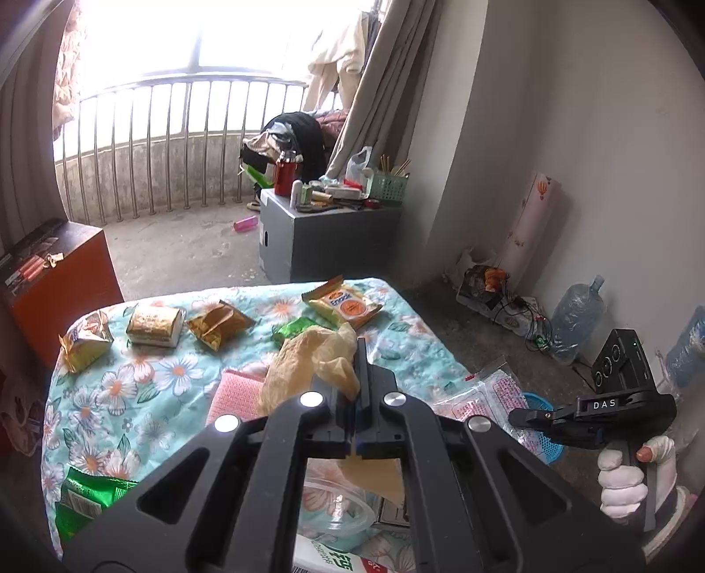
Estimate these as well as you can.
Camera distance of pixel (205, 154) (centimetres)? Approx. 166.5cm.
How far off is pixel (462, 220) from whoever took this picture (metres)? Approx. 1.391m.
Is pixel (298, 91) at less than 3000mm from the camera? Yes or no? Yes.
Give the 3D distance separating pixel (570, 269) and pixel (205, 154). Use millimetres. Approx. 2568mm.
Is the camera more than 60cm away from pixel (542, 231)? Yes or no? Yes.
